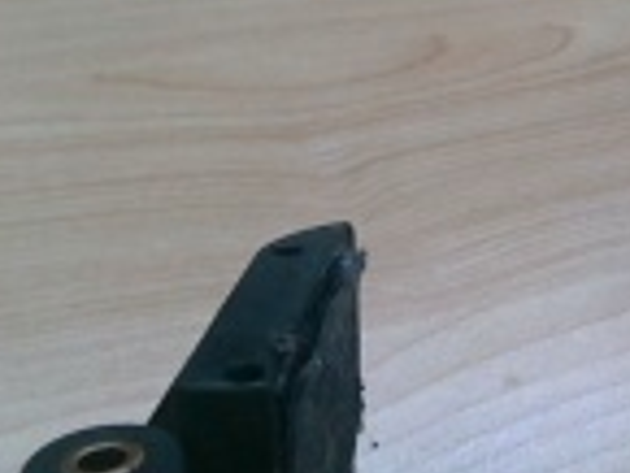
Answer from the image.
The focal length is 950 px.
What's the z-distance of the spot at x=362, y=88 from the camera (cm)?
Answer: 26.4
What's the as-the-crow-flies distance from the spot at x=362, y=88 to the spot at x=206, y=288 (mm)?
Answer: 80
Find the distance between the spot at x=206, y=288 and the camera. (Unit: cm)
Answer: 21.6
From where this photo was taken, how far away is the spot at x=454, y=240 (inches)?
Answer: 9.1
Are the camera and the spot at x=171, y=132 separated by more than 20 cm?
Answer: Yes
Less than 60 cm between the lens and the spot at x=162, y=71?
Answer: Yes
